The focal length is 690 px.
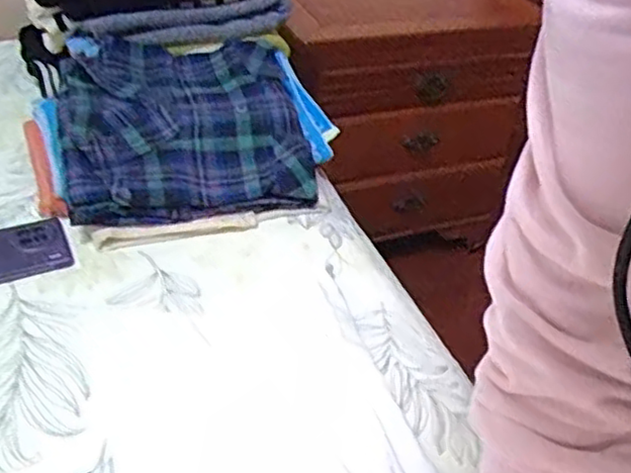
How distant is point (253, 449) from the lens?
1.748ft

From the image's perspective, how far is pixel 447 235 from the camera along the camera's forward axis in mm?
1669

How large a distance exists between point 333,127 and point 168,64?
227 millimetres

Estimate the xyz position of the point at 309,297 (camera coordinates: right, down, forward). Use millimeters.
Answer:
(-5, 58, 661)

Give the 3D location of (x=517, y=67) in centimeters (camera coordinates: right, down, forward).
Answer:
(41.6, -34.9, 140.4)

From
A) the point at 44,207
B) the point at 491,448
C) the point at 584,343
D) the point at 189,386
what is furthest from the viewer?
the point at 44,207

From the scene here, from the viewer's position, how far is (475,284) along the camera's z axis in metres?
1.710

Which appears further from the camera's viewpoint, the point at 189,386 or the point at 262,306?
the point at 262,306

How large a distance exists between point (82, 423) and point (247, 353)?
0.142 metres

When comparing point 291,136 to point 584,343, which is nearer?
point 584,343

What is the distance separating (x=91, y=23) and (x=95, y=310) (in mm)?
416

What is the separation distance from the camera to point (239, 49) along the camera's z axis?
93.1 cm

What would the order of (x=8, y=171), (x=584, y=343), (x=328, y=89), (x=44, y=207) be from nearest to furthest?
(x=584, y=343) < (x=44, y=207) < (x=8, y=171) < (x=328, y=89)

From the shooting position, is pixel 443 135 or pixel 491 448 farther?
pixel 443 135

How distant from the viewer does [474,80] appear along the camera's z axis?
1.366 m

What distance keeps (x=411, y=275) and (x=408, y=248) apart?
0.255ft

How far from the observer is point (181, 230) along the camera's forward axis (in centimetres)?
74.0

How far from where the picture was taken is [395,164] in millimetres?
1447

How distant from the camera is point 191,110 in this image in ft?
2.684

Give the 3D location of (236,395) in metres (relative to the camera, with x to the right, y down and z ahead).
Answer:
(-0.065, 0.130, 0.571)

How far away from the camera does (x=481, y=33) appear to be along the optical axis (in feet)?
4.298

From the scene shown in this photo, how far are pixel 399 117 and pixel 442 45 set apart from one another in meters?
0.169

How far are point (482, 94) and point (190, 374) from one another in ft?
3.337
